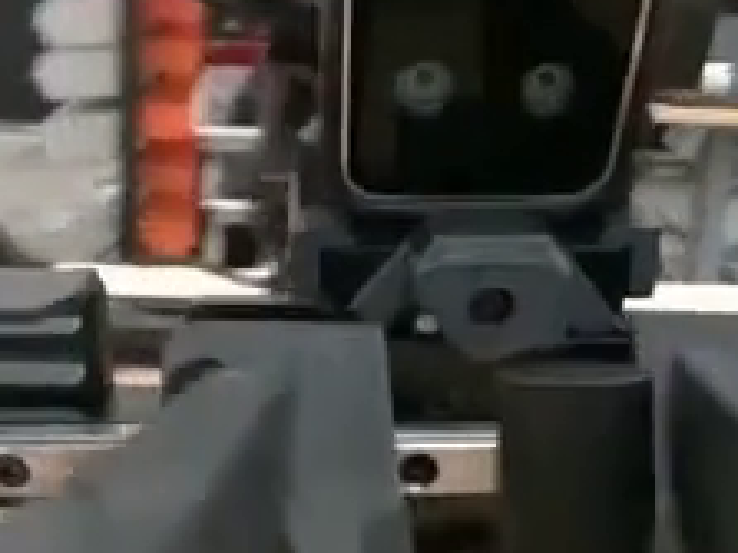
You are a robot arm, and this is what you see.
Question: Work out how far point x=594, y=534 is from the camera's viewpoint. A rough figure will do.
Answer: Roughly 0.10 m.

Question: Who is nearer to the camera, the cap at x=580, y=528 or point x=120, y=64?
Answer: The cap at x=580, y=528 is nearer the lens.

Question: Tell me the distance from the camera to point x=114, y=428. A rough figure will do.
Answer: 0.16 m from the camera.

Question: In three-dimensional space, how far apart are the cap at x=580, y=528 and point x=18, y=534? A rough figure will do.
Answer: Roughly 0.05 m in a straight line.

Question: If you measured straight from point x=398, y=365 to point x=114, y=428 with a ruler, what would you get? A rough figure will do.
Answer: Roughly 0.04 m.

Question: camera to point x=398, y=365 distance pls
A rough figure will do.
Answer: About 0.17 m.

